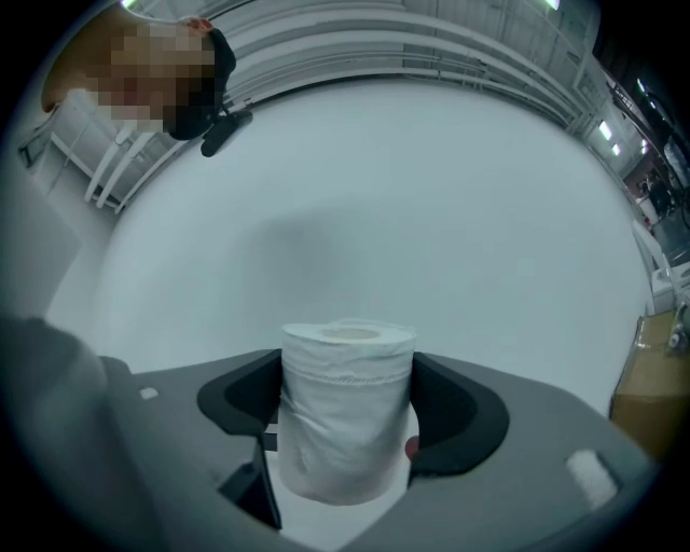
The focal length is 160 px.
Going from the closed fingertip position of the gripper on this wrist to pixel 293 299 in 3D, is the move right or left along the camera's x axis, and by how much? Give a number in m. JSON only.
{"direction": "left", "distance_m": 0.076}

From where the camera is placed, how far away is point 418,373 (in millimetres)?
69

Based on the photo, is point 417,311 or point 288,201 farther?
point 288,201

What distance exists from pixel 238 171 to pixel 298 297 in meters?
0.476

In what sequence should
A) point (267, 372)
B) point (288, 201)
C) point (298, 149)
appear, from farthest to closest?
point (298, 149) > point (288, 201) > point (267, 372)

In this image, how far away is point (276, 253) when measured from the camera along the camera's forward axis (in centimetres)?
28.0

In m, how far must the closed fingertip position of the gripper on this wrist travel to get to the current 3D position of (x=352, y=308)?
0.127

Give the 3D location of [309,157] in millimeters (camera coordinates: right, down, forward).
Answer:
(-99, -310, 382)

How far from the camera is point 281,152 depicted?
0.417m

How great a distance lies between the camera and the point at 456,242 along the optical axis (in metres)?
0.253

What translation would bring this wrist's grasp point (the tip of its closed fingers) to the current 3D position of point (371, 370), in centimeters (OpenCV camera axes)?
(1.7, -1.4, -4.8)

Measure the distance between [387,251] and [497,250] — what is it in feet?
0.708

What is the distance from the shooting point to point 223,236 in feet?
1.037

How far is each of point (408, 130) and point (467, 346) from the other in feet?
1.964

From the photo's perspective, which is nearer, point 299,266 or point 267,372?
point 267,372

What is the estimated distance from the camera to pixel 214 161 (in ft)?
1.639

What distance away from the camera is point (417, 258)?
0.250m

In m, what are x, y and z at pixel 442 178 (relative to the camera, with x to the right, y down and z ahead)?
(0.220, -0.217, 0.312)

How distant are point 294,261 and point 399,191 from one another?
0.248 m

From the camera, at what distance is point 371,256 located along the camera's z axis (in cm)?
25.9

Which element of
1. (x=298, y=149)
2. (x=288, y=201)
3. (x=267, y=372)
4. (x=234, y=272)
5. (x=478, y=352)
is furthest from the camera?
(x=298, y=149)

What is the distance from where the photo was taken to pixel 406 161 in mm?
342

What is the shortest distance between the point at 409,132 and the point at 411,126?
0.170ft

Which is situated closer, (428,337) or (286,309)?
(428,337)

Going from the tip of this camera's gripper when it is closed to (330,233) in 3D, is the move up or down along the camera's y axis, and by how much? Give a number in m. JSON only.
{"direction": "up", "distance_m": 0.123}

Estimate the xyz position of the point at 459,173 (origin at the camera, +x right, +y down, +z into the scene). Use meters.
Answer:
(0.278, -0.246, 0.317)

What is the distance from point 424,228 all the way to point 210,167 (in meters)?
0.804
